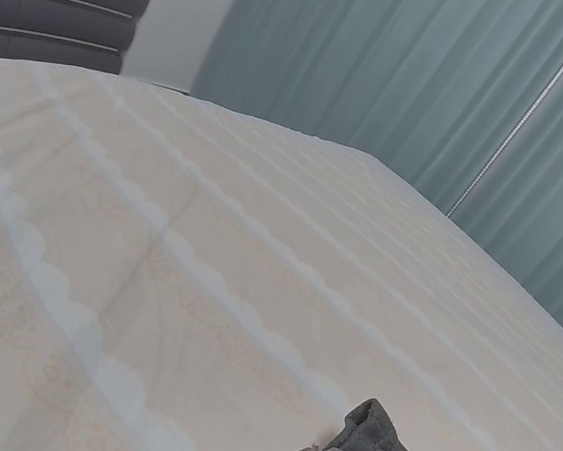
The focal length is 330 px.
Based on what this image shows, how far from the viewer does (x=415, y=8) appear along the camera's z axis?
1.25 meters

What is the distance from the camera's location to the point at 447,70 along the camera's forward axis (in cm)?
120.6

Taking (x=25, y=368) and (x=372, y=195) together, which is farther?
(x=372, y=195)

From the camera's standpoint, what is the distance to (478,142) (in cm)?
115.9

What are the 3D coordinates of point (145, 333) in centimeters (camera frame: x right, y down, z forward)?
(-5.7, 4.2, 12.8)

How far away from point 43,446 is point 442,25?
63.40 inches

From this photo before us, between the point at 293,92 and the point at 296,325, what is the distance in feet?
5.33

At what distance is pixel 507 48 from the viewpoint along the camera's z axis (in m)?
1.06

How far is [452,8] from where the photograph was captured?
1165mm

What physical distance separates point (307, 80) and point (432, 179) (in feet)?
2.52

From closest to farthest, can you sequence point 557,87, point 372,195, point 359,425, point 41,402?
1. point 41,402
2. point 359,425
3. point 372,195
4. point 557,87

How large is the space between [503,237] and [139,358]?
1358 millimetres

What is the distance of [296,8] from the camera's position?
1591 millimetres

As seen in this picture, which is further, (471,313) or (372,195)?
(372,195)

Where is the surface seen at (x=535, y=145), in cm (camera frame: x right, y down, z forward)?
(92.9, -33.7, 103.4)

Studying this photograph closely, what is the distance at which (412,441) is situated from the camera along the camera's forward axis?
5.56 inches

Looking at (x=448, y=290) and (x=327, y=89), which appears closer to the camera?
(x=448, y=290)

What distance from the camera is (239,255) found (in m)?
0.21

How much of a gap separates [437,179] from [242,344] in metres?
1.31

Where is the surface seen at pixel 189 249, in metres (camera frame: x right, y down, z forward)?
(-0.053, 0.013, 0.191)

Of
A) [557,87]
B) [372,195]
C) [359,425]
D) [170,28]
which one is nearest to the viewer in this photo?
[359,425]

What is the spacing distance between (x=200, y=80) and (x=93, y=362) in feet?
7.13

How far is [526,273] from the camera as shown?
1070 millimetres
